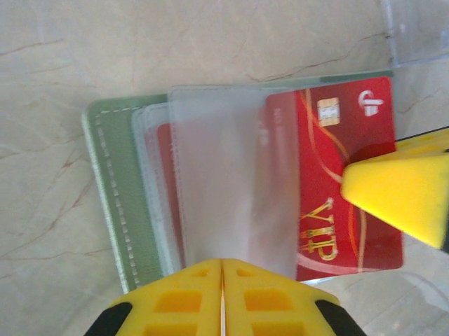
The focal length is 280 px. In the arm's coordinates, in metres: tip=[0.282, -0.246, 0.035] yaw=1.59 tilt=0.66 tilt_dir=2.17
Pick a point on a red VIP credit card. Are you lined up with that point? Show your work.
Red VIP credit card: pixel (336, 168)
Where the gripper would land, going straight down: (206, 261)
Offset right in the picture ≈ 0.057 m
Offset up in the picture ≈ 0.032 m
Picture right, in the arm's axes = (cos(yaw), sin(yaw)) = (cos(1.59), sin(1.59)) = (-0.019, 1.000)
Picture up, in the arm's axes = (-sin(yaw), cos(yaw)) = (-1.000, -0.019)
Move = offset right × picture right + offset up × picture up = 0.057 × (-0.019, 1.000) + 0.032 × (-1.000, -0.019) = (-0.033, 0.056) m
Target = tip + move = (0.282, -0.246) + (-0.033, 0.056) = (0.249, -0.190) m
Length of the move = √((-0.033)² + 0.056²) = 0.065 m
Lined up (within 0.02 m)? 0.065 ≥ 0.02, so no
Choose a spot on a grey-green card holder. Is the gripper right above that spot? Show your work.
Grey-green card holder: pixel (104, 183)
Where the gripper would land, going straight down: (206, 261)
Offset right in the picture ≈ -0.033 m
Offset up in the picture ≈ 0.032 m
Picture right, in the arm's axes = (cos(yaw), sin(yaw)) = (cos(1.59), sin(1.59)) = (-0.019, 1.000)
Picture up, in the arm's axes = (-sin(yaw), cos(yaw)) = (-1.000, -0.019)
Move = offset right × picture right + offset up × picture up = -0.033 × (-0.019, 1.000) + 0.032 × (-1.000, -0.019) = (-0.031, -0.034) m
Target = tip + move = (0.282, -0.246) + (-0.031, -0.034) = (0.251, -0.280) m
Length of the move = √((-0.031)² + (-0.034)²) = 0.046 m
Lined up (within 0.02 m)? 0.046 ≥ 0.02, so no
